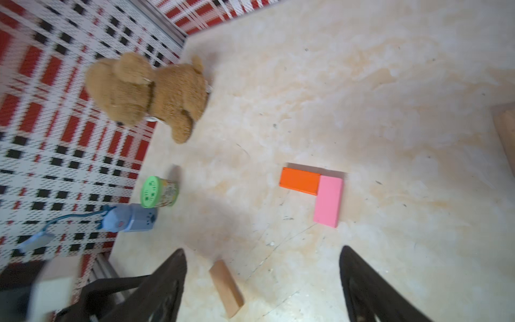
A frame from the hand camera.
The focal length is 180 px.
Straight-line range from the fingertips to the orange block located at (x=299, y=180): 184 mm.
Horizontally, the pink block located at (x=331, y=185) is offset from the gripper to the right.
The distance from the camera to the pink block located at (x=331, y=185) is 243 mm.
